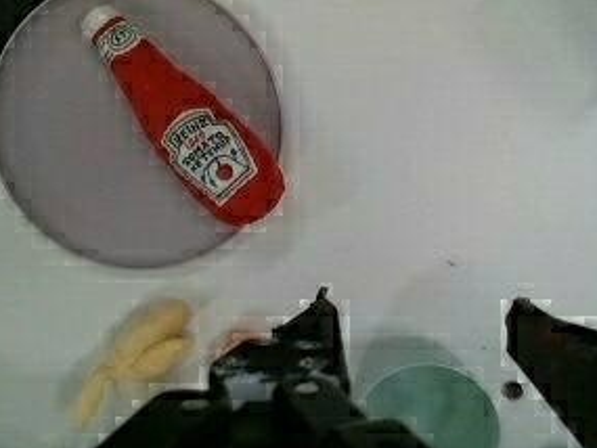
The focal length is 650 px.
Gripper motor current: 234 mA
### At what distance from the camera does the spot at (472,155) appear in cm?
Around 56.4 cm.

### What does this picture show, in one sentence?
It shows a white surface seen from a robot gripper, with a red ketchup bottle on a grey plate, a yellow object, and a round green item nearby.

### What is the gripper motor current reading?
234 mA

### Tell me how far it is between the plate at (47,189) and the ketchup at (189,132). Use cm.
Around 14.5 cm.

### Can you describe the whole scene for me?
A red Heinz tomato ketchup bottle that looks like a toy lies across a round greyish plate on a white surface. Below the plate is a yellow object with a few lobes, and a round green item sits near the bottom edge. Black gripper parts reach in from the bottom and the right, partly hiding a small orange object.

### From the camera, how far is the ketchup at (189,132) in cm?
Around 48.5 cm.

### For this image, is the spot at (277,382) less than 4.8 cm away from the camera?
Nope.

